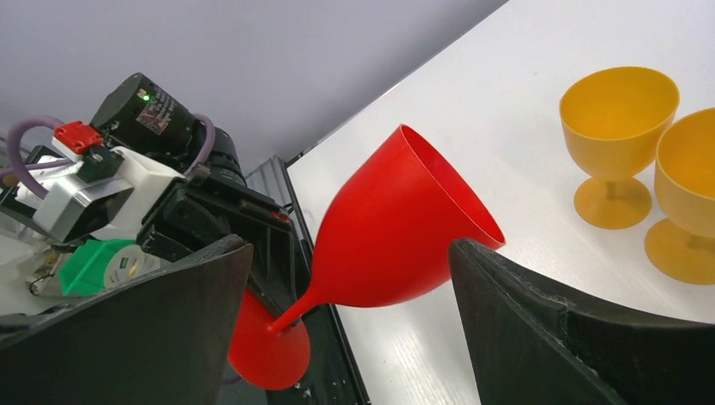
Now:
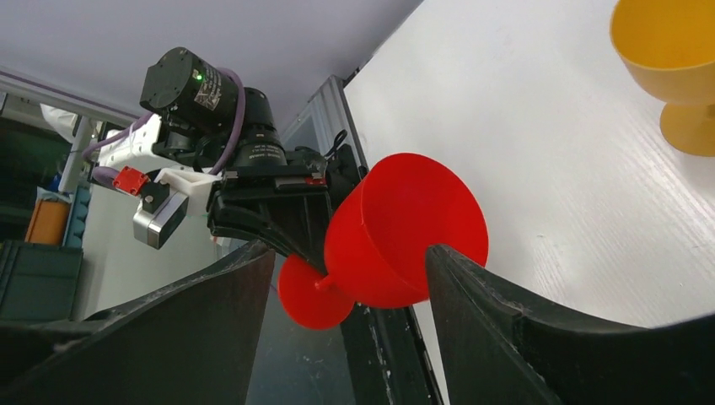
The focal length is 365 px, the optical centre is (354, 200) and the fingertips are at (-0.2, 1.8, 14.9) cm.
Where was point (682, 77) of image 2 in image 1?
[615, 147]
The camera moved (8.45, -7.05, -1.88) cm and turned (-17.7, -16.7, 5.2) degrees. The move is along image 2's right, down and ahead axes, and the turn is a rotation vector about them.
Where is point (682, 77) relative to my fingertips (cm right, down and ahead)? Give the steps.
Match in image 1: (615, 147)
Lens distortion: small
Without the rotation = (615, 147) rotated by (17.7, 16.7, -5.2) degrees = (871, -67)
Parallax in x = 871 − 682 = 189 px
Pixels from centre = 871 − 354 = 517 px
Depth = (focal length × move right − pixels from centre × move ahead) / parallax = (365 × 8.45 − 517 × (-1.88)) / 189 = (3084.25 − (-971.96)) / 189 = 4056.21 / 189 = 21.5 cm
Right of the camera ≈ 19.6 cm
Down from the camera ≈ -7.3 cm
Offset = (right, down, depth) − fingertips = (19.6, -7.3, 21.5) − (-0.2, 1.8, 14.9) = (19.8, -9.1, 6.6) cm
If I closed now, would that point be between the fingertips? no
